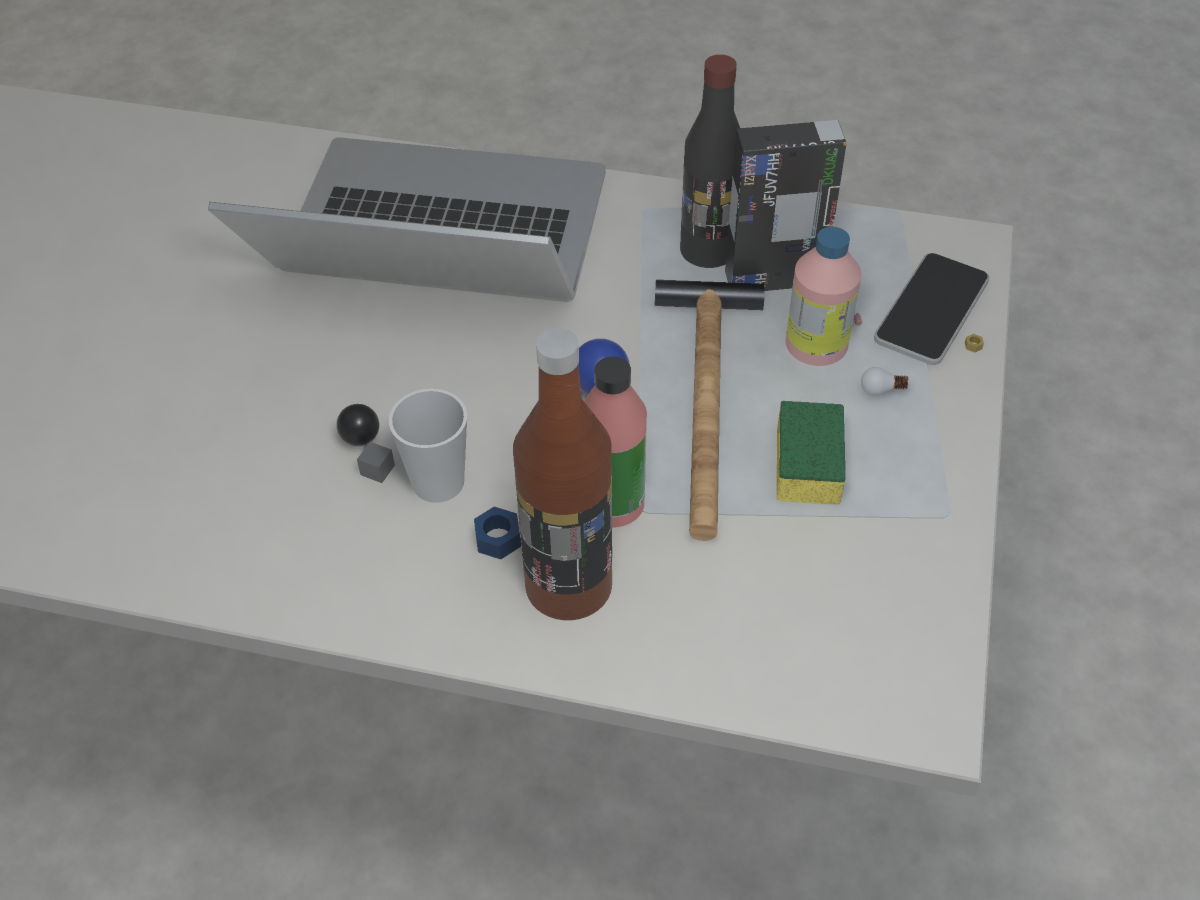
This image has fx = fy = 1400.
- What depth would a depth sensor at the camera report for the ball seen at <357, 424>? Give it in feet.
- approx. 4.2 ft
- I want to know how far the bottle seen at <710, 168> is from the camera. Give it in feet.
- approx. 4.5 ft
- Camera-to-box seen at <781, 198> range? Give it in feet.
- approx. 4.4 ft
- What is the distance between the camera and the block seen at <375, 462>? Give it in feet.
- approx. 4.2 ft
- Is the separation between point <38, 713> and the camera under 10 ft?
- yes
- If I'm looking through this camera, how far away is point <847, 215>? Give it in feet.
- approx. 5.0 ft
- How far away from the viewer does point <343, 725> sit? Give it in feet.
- approx. 6.0 ft
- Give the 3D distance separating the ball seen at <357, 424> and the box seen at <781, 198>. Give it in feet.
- approx. 1.5 ft
